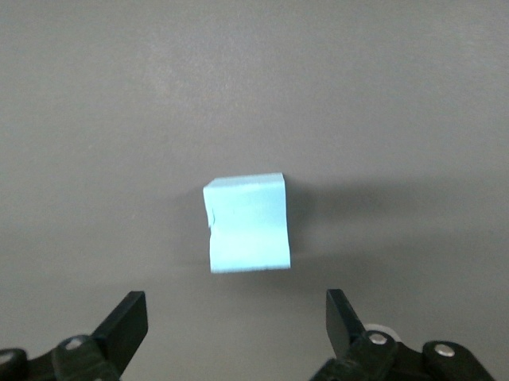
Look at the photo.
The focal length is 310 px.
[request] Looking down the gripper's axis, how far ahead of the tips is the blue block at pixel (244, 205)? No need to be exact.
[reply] About 0.05 metres.
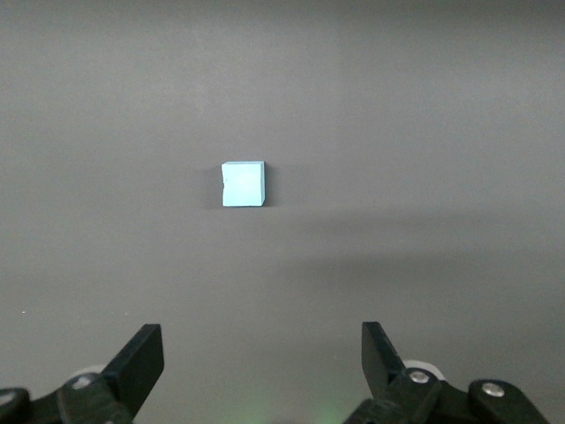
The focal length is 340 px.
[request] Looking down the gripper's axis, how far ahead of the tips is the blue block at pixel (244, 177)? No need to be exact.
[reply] About 0.34 metres.
